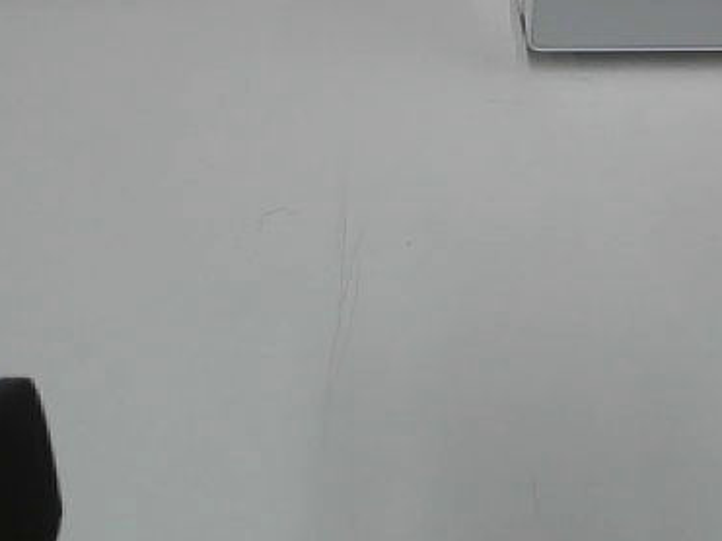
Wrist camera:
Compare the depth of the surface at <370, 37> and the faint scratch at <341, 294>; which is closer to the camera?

the faint scratch at <341, 294>

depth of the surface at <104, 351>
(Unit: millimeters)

437mm

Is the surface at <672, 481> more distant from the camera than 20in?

nope

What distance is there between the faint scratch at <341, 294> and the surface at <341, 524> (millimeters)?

107mm

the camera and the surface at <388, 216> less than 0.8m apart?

yep

